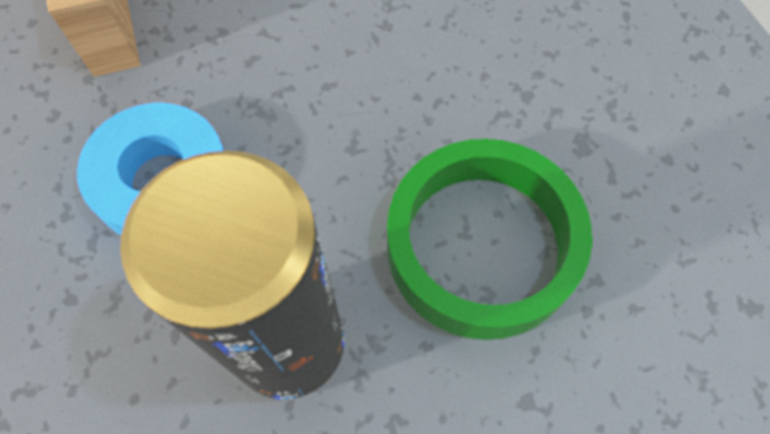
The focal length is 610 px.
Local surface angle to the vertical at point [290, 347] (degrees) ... 0
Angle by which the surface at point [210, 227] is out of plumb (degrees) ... 90
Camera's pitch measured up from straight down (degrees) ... 25
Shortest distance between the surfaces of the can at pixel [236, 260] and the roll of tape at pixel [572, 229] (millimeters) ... 32
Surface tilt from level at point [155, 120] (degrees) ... 0
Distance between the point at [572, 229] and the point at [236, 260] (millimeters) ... 178
